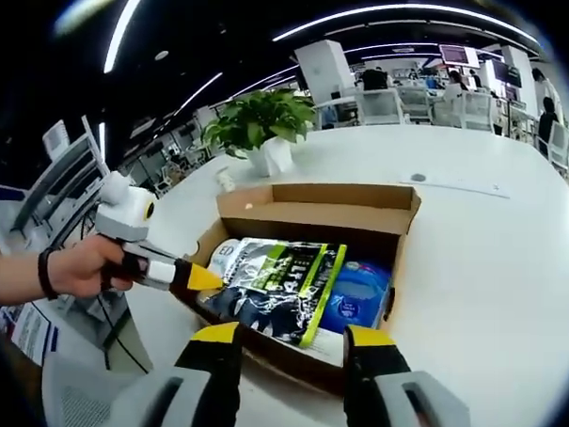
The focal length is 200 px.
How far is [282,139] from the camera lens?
0.629 metres

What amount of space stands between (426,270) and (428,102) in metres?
3.038

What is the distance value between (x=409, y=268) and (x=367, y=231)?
10.4 cm

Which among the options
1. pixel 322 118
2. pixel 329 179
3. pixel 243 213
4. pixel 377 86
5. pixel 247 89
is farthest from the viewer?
pixel 247 89

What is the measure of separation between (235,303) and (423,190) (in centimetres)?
40.0

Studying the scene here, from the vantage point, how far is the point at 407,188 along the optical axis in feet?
0.913

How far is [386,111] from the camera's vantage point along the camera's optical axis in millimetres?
1996

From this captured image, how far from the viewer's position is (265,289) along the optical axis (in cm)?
19.9

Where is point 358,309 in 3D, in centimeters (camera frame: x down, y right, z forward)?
(8.5, 6.6, 15.2)

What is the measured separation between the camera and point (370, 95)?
2034 millimetres

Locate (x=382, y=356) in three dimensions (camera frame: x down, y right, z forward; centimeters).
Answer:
(6.1, 4.2, 6.1)

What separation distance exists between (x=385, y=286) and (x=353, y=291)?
1.27 inches

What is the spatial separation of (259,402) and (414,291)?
0.228 metres

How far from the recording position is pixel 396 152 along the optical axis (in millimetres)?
524

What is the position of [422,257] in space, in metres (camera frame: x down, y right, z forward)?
(0.057, 0.195, 0.225)

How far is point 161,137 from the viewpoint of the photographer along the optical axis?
5.178 m

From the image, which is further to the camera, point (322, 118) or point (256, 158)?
point (322, 118)

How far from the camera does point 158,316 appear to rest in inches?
12.17

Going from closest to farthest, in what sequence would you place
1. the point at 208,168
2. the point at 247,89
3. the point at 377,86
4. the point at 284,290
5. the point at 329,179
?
the point at 284,290 < the point at 329,179 < the point at 208,168 < the point at 377,86 < the point at 247,89

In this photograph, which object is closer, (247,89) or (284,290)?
(284,290)

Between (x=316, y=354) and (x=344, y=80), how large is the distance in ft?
18.556

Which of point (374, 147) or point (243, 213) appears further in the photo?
point (374, 147)

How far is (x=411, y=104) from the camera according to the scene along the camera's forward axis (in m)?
2.125
